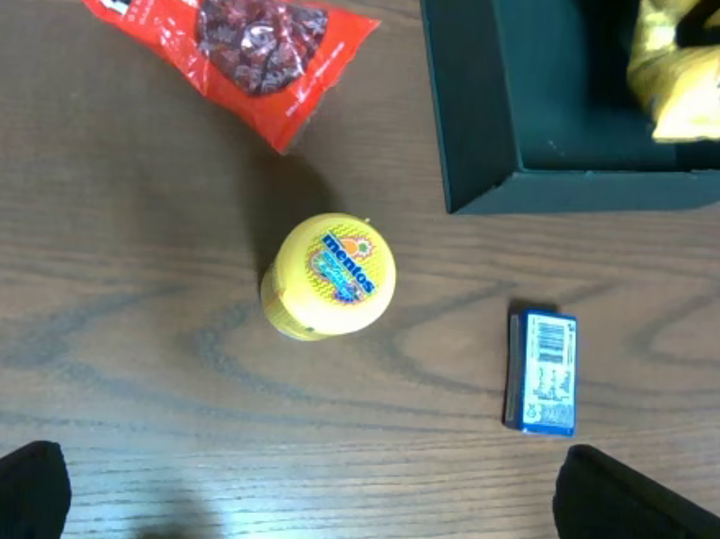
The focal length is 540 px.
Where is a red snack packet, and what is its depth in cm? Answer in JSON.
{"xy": [261, 48], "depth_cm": 31.9}
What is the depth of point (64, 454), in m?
0.290
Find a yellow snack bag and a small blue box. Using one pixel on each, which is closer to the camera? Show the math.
Yellow snack bag: at (699, 86), depth ≈ 30.1 cm
Small blue box: at (542, 331), depth ≈ 33.5 cm
Compare the depths: 30.1 < 33.5
Answer: yellow snack bag
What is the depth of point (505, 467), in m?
0.340
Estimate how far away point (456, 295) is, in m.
0.352
